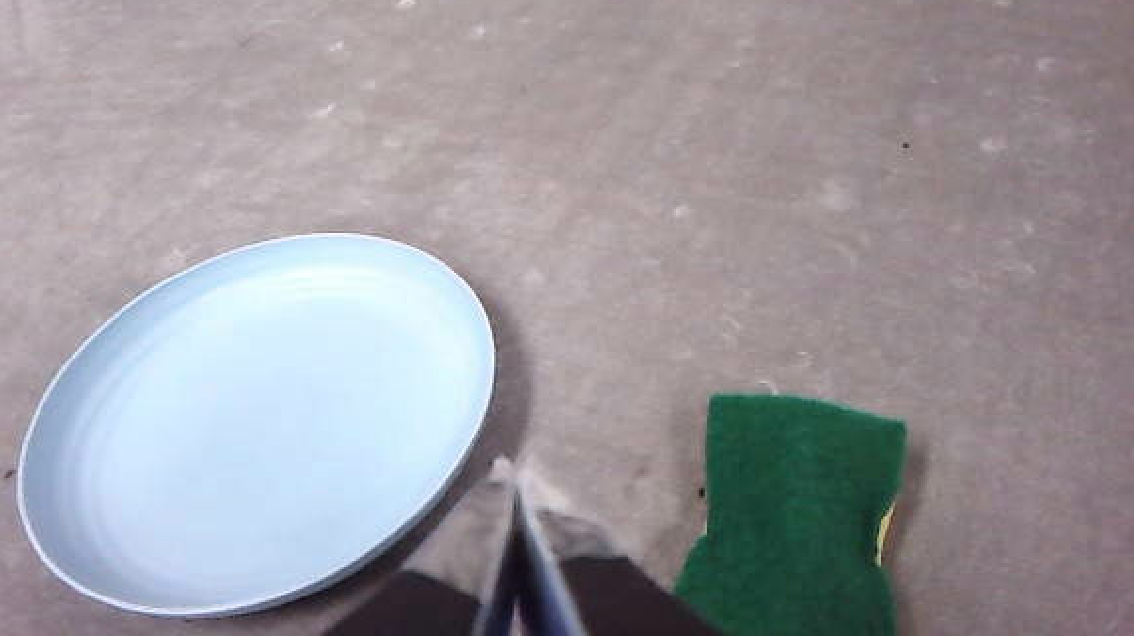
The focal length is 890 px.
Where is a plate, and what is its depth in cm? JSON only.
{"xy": [279, 407], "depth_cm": 39.6}
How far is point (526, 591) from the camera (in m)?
0.113
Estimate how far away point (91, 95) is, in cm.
63.4
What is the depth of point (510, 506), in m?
0.114
